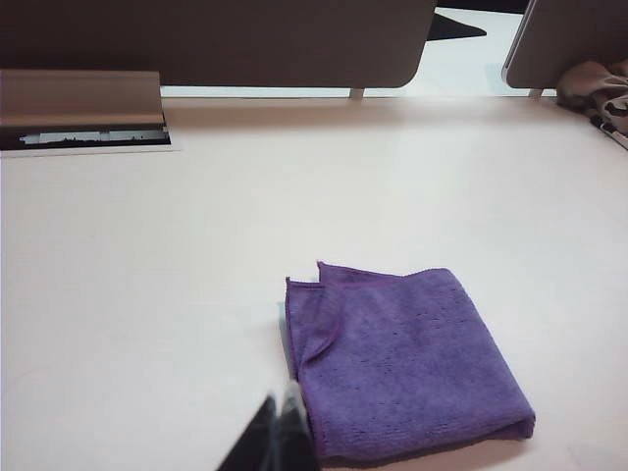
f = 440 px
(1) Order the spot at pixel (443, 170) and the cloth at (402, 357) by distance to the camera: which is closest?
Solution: the cloth at (402, 357)
